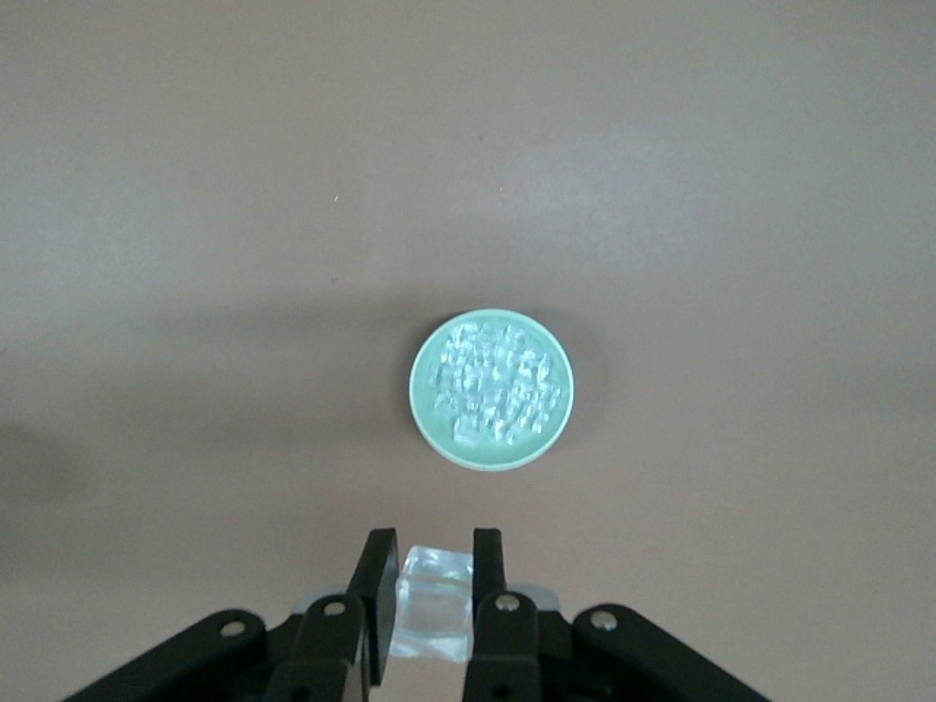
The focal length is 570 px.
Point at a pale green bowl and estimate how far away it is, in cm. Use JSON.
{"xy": [492, 454], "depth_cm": 49.3}
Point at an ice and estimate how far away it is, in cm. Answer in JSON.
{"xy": [433, 584], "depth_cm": 16.3}
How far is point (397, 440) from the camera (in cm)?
53.0
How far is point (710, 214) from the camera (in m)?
0.48
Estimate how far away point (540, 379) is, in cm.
49.0
